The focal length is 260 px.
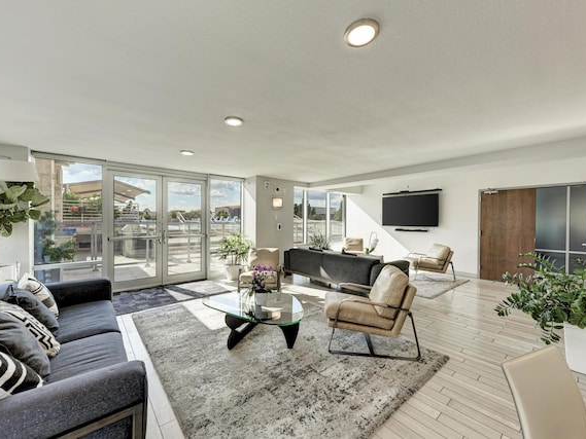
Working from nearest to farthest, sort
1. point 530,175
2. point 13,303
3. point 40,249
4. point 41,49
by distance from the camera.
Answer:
point 41,49 → point 13,303 → point 40,249 → point 530,175

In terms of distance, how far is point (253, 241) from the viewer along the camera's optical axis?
19.5ft

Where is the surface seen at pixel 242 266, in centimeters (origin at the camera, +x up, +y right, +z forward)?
(-102, -110, 551)

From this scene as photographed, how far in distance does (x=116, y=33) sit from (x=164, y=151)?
2611 millimetres

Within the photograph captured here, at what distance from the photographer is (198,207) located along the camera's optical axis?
560 centimetres

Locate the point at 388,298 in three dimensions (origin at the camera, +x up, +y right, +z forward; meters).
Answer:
(-0.79, 0.95, 2.60)

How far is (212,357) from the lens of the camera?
2.52m

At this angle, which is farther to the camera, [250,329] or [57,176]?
[57,176]

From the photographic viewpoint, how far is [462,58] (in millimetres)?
1618

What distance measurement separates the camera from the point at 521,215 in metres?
5.44

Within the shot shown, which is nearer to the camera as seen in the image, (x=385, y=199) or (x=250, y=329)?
(x=250, y=329)

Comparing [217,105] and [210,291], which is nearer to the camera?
[217,105]

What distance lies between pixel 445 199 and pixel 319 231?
339cm

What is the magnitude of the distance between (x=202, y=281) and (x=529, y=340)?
5.28 meters

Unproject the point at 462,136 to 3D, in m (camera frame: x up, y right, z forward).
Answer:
(1.00, 2.02, 3.15)

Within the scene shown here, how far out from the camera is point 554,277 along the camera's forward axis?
2300 mm

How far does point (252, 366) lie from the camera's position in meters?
2.38

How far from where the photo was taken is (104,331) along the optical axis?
2.14 meters

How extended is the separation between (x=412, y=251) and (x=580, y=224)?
9.99 feet

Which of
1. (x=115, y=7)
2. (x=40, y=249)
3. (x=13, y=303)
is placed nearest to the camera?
(x=115, y=7)

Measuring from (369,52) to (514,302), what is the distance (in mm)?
2405

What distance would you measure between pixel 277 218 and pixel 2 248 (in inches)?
182

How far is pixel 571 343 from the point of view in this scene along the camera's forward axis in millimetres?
2408
